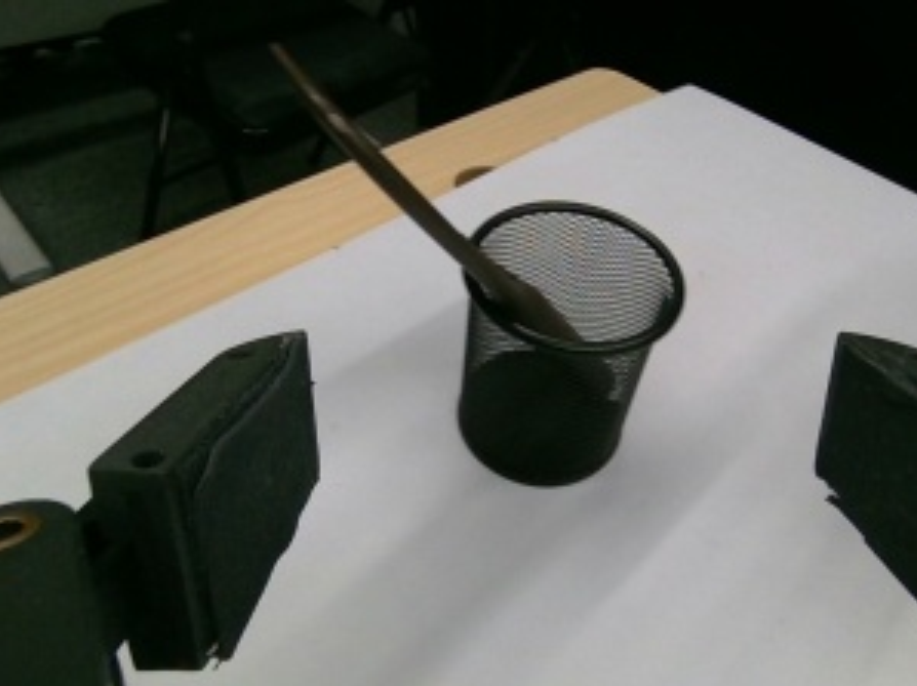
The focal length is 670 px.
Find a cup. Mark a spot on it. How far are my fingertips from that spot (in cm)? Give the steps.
Where the fingertips would meet: pixel (585, 381), depth ≈ 11.2 cm
Cup: pixel (546, 395), depth ≈ 26.6 cm
Ahead = object depth − fingertip depth = 26.6 − 11.2 = 15.4 cm
Right of the fingertips ≈ -0.2 cm
Down from the fingertips ≈ 0.8 cm
Straight-line distance = √(ahead² + right² + down²) = √(15.4² + (-0.2)² + 0.8²) = 15.4 cm
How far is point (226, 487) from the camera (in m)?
0.074
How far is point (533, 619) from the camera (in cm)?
27.2
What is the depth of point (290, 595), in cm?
26.7
